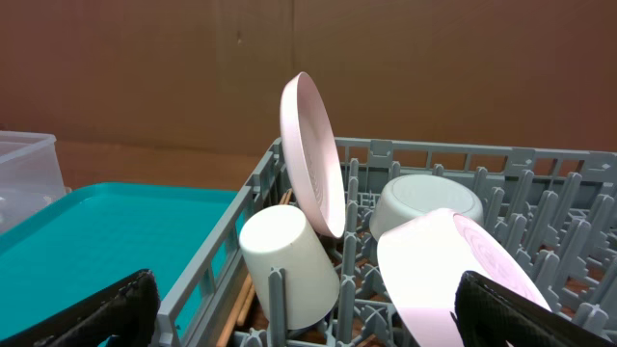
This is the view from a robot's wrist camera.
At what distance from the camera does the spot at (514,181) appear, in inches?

16.9in.

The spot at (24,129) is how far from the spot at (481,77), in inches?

40.8in.

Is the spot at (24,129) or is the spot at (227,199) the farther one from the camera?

The spot at (24,129).

